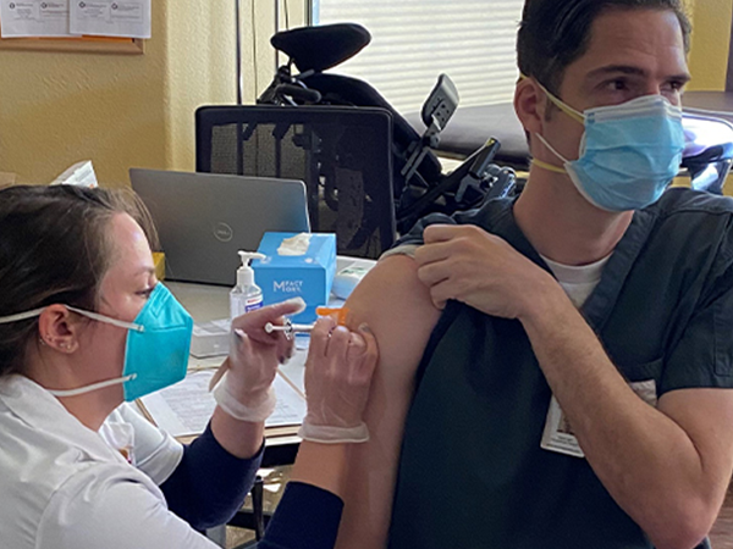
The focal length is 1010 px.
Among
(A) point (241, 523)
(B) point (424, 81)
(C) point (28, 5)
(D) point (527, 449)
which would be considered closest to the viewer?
(D) point (527, 449)

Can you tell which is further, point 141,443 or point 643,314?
point 141,443

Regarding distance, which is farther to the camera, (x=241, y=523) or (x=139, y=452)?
(x=241, y=523)

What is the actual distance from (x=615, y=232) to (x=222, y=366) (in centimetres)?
58

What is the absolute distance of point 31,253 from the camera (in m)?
1.18

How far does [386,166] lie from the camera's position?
2.56 m

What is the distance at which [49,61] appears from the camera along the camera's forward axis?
308cm

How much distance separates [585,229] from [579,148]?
4.0 inches

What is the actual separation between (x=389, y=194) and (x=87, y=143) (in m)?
1.13

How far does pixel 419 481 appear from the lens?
1176mm

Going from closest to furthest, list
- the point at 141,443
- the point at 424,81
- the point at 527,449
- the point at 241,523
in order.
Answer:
1. the point at 527,449
2. the point at 141,443
3. the point at 241,523
4. the point at 424,81

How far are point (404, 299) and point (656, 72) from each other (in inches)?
15.7

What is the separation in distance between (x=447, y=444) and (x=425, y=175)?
1.81 m

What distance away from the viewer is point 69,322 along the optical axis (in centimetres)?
121

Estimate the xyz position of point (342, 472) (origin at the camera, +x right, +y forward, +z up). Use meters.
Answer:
(-0.03, 1.20, -0.24)

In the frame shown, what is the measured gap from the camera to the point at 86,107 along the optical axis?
3.13 m

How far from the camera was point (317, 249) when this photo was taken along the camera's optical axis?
1.95 meters

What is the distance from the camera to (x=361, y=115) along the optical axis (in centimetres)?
254

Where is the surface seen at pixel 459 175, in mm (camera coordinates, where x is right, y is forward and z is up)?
(251, 2720, 267)

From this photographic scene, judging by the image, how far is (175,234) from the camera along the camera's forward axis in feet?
7.05

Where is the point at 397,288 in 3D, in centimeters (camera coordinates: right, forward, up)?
(4, 123, -2)

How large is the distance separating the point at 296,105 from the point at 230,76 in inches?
28.0

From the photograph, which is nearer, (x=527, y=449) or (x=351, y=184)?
(x=527, y=449)
